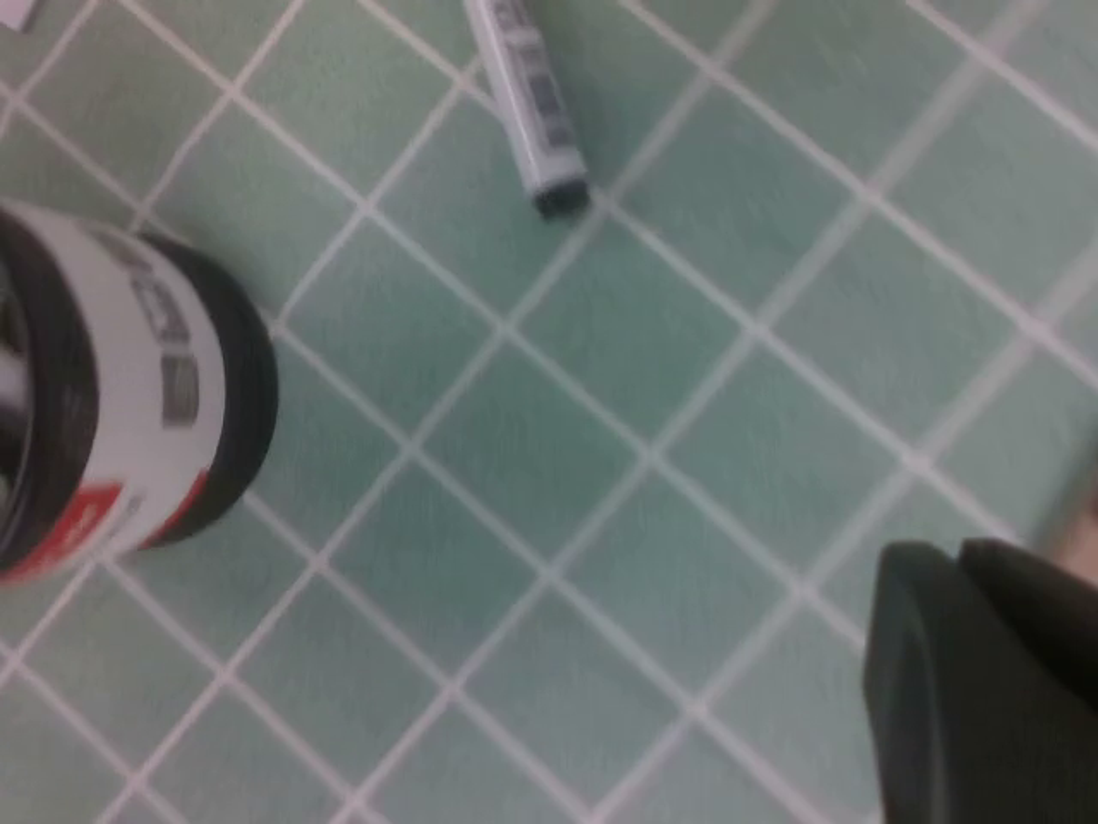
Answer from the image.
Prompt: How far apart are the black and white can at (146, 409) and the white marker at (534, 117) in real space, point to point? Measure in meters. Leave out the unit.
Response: 0.118

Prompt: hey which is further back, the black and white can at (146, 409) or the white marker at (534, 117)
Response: white marker

